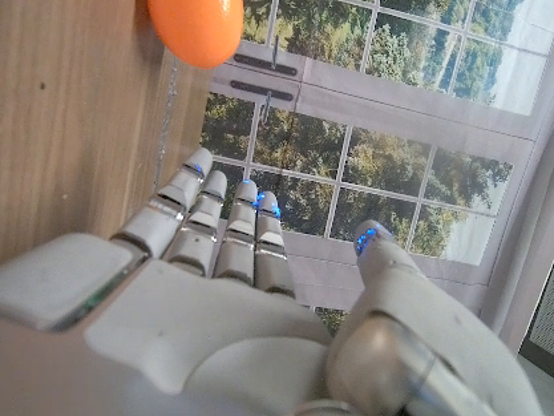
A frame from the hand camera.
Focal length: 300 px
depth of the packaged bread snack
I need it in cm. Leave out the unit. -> not found
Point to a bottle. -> not in view
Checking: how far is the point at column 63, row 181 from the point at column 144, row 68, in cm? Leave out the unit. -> 12.7
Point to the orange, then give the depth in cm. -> column 194, row 9, 21.5 cm
